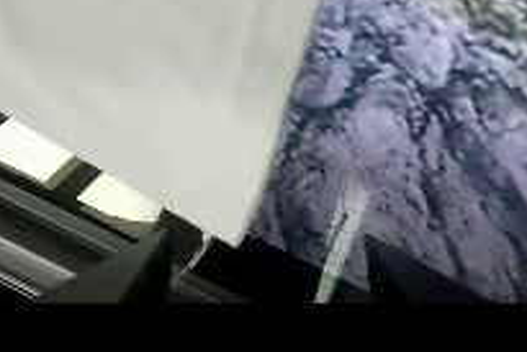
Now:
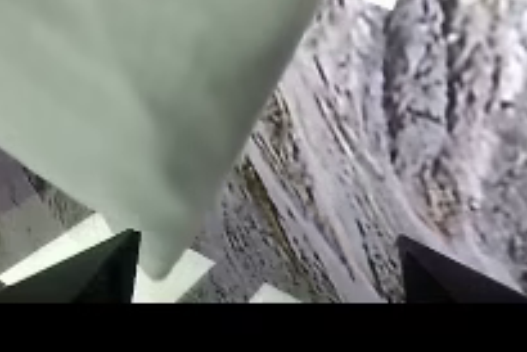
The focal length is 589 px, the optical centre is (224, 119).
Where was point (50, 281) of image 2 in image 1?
on the gripper
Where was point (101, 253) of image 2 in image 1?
on the gripper
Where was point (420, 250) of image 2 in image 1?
on the gripper
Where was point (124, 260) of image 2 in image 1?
on the gripper
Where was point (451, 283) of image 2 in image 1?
on the gripper
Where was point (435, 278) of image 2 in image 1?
on the gripper
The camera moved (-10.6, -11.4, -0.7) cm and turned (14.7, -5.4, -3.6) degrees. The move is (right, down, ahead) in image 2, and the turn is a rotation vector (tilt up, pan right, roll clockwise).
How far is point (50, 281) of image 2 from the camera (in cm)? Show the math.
Same point in image 1: it moves with the camera, so can't triangulate
Depth ≈ 12.0 cm
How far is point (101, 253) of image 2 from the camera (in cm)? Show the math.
Same point in image 1: it moves with the camera, so can't triangulate
Depth ≈ 14.0 cm
